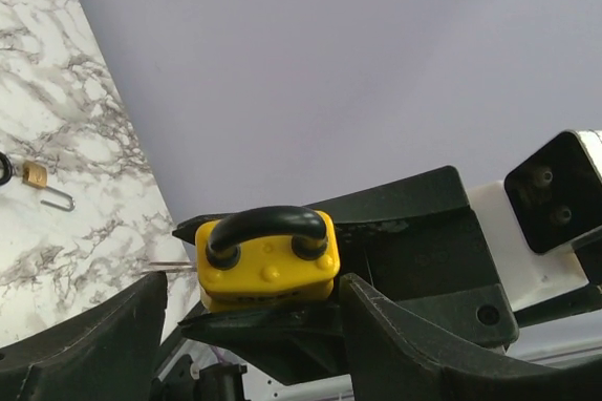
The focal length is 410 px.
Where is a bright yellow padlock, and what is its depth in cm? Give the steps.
Location: (270, 255)
Opposite edges: (197, 264), (337, 248)
Size in pixels = √((337 − 197)² + (264 − 248)²) = 141 px
Real size ≈ 4.4 cm
Depth = focal length × real size ÷ size in pixels = 410 × 4.4 ÷ 141 = 12.8 cm
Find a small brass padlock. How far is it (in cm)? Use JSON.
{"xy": [34, 176], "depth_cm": 51.6}
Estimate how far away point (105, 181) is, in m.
0.66
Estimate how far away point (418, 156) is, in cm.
72.7
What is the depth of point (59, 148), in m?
0.59
